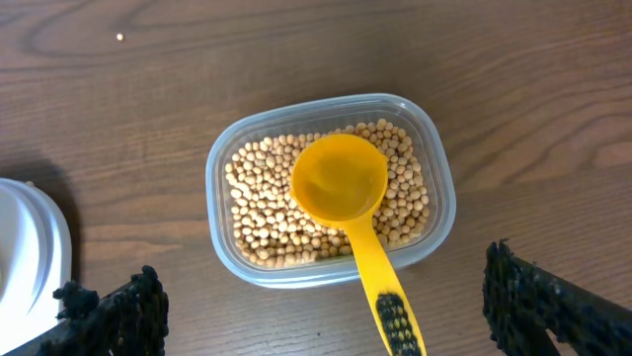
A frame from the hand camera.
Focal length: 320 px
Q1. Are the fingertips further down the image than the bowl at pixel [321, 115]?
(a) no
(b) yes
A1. (b) yes

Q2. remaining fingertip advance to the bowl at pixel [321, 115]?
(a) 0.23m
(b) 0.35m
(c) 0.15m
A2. (c) 0.15m

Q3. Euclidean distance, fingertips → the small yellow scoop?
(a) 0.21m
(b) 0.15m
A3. (b) 0.15m

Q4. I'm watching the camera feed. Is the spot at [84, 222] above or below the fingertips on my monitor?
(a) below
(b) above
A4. (b) above

